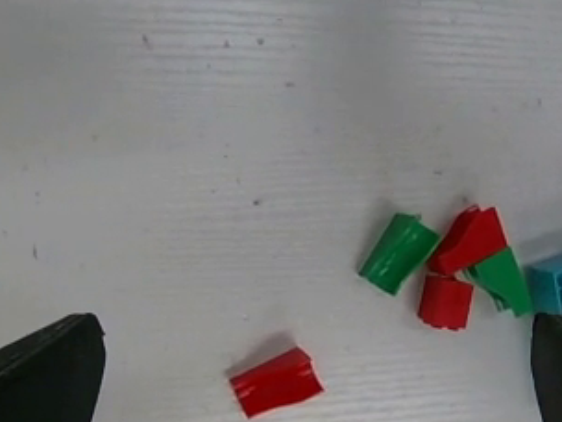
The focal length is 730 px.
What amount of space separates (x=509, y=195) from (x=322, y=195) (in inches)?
3.51

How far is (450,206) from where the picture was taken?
1.037 feet

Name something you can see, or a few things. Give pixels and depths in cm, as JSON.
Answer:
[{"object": "lone red lego", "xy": [276, 380], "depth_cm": 29.0}]

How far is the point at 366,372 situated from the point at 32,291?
0.14m

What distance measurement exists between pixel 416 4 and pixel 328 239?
10.6 cm

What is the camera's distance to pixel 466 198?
1.042 feet

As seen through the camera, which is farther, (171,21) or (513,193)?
(513,193)

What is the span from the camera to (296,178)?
298mm

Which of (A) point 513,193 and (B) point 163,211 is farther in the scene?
(A) point 513,193

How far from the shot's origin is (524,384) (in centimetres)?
33.2

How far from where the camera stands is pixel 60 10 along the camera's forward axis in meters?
0.27

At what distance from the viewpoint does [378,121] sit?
0.30 meters

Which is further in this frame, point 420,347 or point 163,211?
point 420,347

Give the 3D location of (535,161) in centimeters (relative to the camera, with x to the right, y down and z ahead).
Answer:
(11.7, -2.2, 32.5)

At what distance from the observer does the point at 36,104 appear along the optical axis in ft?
0.89

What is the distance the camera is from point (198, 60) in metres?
0.28

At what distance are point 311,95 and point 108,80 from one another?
79 mm

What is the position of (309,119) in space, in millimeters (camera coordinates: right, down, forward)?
(12, -37, 298)
